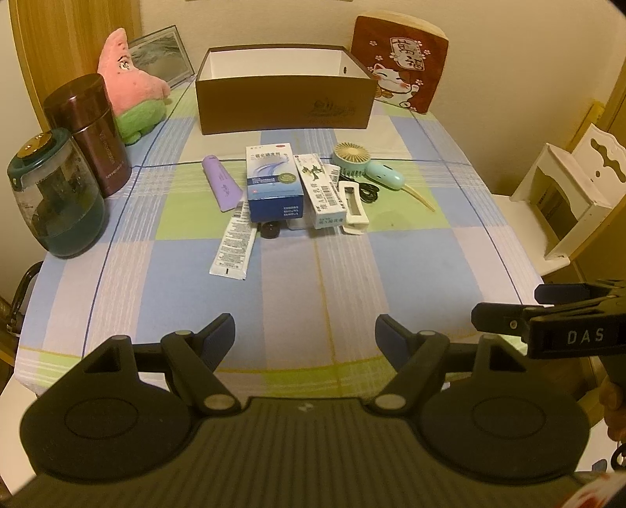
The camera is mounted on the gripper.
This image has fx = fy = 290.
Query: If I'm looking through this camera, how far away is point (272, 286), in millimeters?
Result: 342
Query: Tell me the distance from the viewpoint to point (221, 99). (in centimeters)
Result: 46.8
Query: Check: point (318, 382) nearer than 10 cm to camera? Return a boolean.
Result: false
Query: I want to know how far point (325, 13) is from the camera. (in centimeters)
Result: 63.3
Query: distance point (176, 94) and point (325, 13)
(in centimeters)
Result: 47.7
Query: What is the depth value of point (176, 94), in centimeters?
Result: 63.7
